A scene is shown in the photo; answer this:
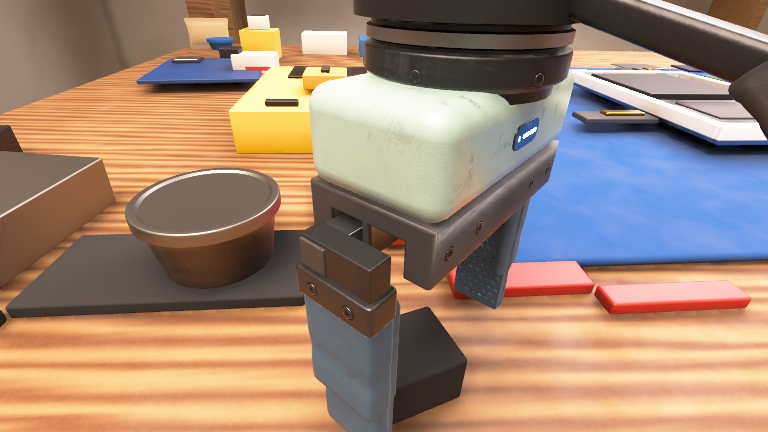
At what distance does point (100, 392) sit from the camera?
0.629 feet

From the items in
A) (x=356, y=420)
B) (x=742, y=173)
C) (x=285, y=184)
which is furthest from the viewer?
(x=742, y=173)

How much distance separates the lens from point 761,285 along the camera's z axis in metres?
0.278

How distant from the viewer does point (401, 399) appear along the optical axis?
172 millimetres

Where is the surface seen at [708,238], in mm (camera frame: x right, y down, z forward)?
(269, 19, 309)

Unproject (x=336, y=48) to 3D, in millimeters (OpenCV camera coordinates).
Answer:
(-150, -530, 1182)

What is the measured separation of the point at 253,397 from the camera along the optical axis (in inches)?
7.54

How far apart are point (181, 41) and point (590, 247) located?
8.504ft

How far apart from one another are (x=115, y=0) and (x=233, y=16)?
0.974 metres

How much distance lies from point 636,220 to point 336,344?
1.053 feet

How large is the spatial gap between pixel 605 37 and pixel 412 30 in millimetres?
2944

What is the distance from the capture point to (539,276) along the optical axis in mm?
265

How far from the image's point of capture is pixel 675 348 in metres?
0.226

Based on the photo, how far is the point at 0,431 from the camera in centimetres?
17.4

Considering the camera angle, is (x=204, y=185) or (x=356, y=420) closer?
(x=356, y=420)

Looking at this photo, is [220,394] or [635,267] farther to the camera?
[635,267]

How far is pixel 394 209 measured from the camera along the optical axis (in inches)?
4.08

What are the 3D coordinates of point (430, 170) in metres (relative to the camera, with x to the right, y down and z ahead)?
(0.011, -0.011, 0.087)

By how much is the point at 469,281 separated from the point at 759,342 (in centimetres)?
18.7

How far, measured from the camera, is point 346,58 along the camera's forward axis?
44.93 inches

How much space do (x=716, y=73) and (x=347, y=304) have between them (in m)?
0.096

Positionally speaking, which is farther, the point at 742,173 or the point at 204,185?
the point at 742,173

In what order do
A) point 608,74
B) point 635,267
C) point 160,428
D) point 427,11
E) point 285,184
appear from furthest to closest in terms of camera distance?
point 608,74 → point 285,184 → point 635,267 → point 160,428 → point 427,11
